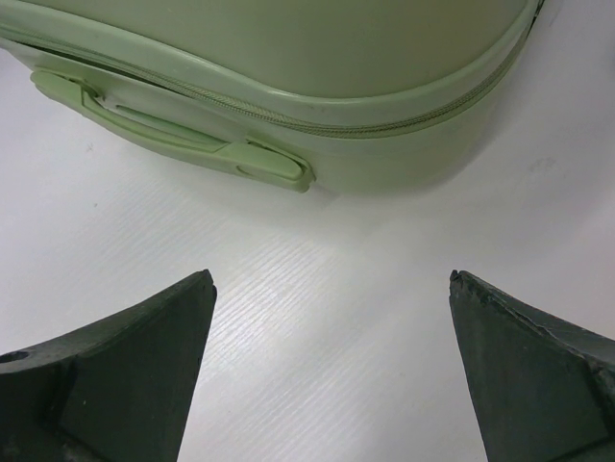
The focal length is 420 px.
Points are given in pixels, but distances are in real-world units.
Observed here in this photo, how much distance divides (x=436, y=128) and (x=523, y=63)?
0.605 ft

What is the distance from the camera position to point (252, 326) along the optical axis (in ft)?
0.956

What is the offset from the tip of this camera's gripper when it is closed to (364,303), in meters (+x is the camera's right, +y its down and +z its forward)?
(0.031, 0.032, 0.130)

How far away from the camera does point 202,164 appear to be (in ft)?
0.885

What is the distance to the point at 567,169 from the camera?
0.278 metres

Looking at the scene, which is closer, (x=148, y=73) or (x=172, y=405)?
(x=172, y=405)

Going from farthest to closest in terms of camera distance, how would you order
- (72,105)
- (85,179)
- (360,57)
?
(85,179) → (72,105) → (360,57)

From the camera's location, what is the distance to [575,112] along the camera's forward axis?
0.290 metres

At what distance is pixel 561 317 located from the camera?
24.9 cm

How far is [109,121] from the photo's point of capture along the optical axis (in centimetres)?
28.3

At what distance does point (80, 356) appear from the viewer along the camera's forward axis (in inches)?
3.03

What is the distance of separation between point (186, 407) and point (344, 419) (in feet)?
0.518

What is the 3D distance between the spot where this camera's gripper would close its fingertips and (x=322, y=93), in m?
0.076

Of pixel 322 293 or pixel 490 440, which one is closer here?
pixel 490 440

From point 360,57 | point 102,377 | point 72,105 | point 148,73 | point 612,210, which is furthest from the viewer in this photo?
point 72,105

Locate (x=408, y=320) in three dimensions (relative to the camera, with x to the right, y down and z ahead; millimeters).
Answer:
(67, 59, 269)

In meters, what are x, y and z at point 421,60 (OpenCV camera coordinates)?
(0.043, -0.065, 0.154)

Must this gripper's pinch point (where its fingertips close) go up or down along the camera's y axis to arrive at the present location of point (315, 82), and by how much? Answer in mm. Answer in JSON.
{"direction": "up", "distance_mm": 76}

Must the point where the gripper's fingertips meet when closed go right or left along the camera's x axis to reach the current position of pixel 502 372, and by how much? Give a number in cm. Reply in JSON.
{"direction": "right", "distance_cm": 4.0}

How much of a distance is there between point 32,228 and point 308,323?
254 millimetres

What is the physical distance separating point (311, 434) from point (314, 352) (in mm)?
50

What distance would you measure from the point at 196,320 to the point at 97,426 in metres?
0.055

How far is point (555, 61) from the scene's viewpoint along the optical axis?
1.009ft

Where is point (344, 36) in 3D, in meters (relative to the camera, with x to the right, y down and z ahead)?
(0.013, -0.068, 0.145)

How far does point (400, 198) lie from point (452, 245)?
5.0 centimetres

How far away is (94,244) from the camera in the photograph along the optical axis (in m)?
0.343

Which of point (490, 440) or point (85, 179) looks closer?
point (490, 440)
